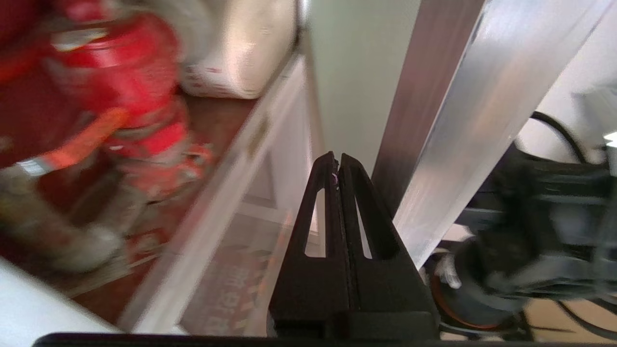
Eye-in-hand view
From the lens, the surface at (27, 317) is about 6.8 inches away.
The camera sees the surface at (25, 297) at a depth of 6.7 inches.
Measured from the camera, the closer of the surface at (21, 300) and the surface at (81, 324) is the surface at (21, 300).
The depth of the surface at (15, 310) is 6.5 inches.
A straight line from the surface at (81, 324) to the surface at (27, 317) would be 1.6 inches long.
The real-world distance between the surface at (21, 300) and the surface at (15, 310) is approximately 0.2 inches.
